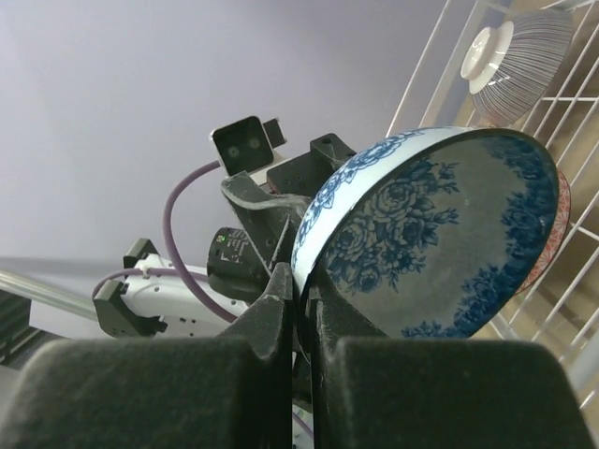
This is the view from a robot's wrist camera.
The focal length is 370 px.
camera-nearest of the surface at x=366, y=42 and the surface at x=470, y=246 = The surface at x=470, y=246.
depth reading for the surface at x=119, y=179 = 78.0 centimeters.
lens-to-surface at x=457, y=34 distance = 63.8 centimeters.
the surface at x=472, y=254 camera depth = 17.4 centimeters.
point-to-point distance the surface at x=585, y=174–the surface at x=472, y=254 = 21.0 centimeters.
